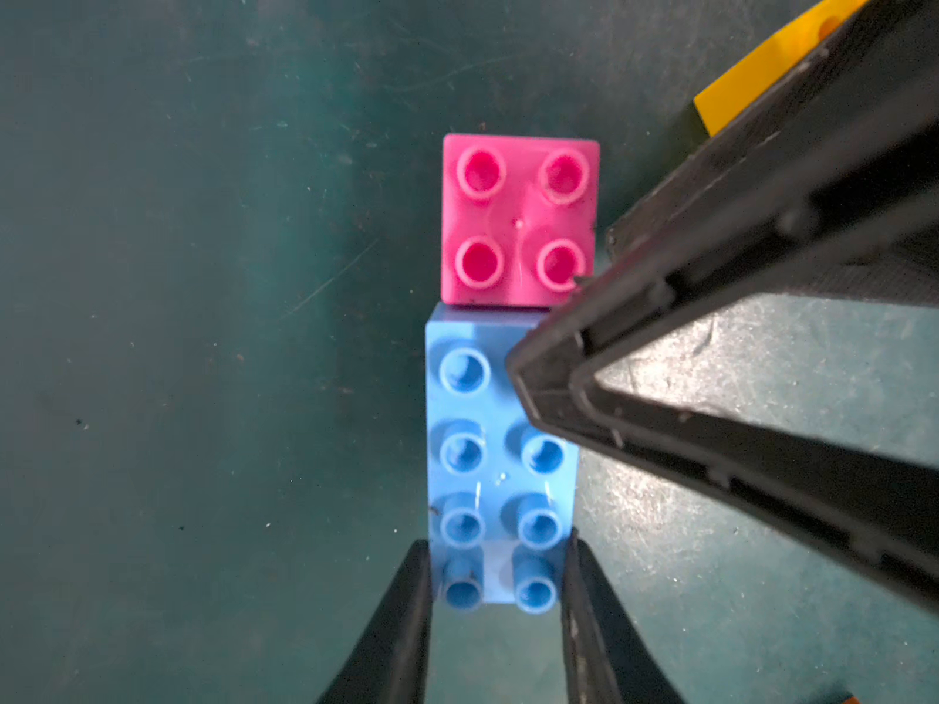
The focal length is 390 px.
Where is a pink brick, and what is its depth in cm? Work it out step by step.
Location: (520, 184)
Endpoints: (442, 219), (595, 223)
Apparent size = √((595 − 442)² + (223 − 219)²) = 153 px
Real size ≈ 3.2 cm
Depth = focal length × real size / apparent size = 390 × 3.2 / 153 = 8.2 cm
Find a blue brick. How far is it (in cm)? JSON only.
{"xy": [500, 470], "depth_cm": 8.6}
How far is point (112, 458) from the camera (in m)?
0.138
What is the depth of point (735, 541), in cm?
15.6
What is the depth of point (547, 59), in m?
0.125
